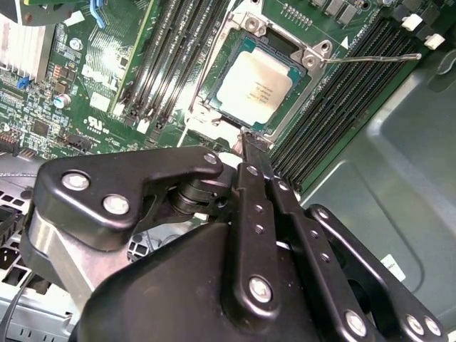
Q1. Grasp planning: width of the cpu? No need to be exact. Tell me briefly.
A1. Something like 4 cm.

Q2. Quick one: depth of the cpu? No need to be exact. Tell me briefly.
A2. Depth: 20 cm.

